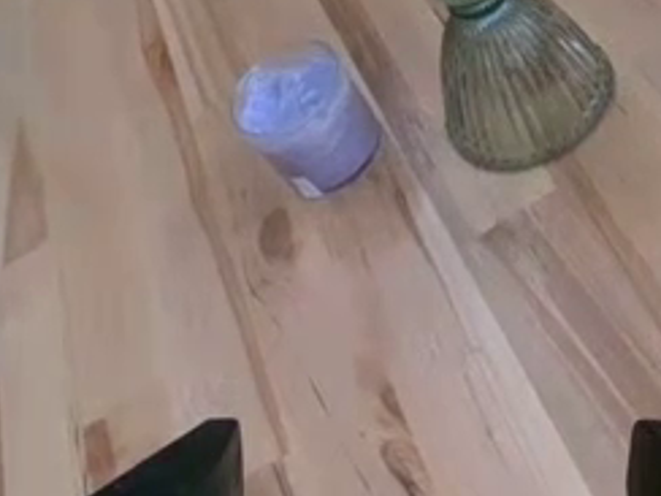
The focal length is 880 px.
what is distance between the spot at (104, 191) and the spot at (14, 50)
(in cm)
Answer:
19.4
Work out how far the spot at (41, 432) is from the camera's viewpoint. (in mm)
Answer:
388
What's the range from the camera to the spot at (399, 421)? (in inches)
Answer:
12.0
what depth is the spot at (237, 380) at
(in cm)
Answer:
35.1
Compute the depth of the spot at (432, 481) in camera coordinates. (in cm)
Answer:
28.6
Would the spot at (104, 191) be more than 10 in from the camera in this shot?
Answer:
yes
